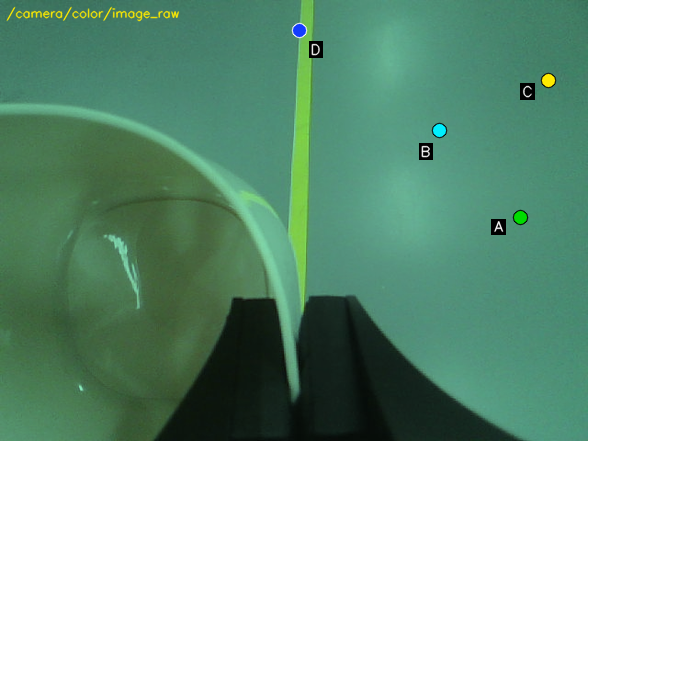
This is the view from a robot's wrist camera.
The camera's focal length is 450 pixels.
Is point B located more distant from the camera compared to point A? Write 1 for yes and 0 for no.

1

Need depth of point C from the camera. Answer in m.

It's 1.63 m away.

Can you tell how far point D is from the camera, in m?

The camera is 1.66 m from point D.

